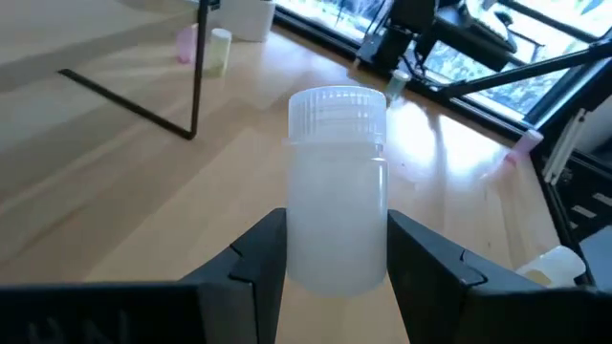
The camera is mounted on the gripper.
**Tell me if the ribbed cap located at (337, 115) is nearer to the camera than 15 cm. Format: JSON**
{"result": true}

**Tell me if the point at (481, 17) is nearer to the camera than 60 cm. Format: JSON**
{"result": false}

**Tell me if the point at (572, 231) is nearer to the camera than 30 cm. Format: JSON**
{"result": false}

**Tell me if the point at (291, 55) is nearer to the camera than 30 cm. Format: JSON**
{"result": false}

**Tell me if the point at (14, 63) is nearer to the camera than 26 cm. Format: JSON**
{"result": true}

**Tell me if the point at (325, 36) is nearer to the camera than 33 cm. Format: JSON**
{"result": false}

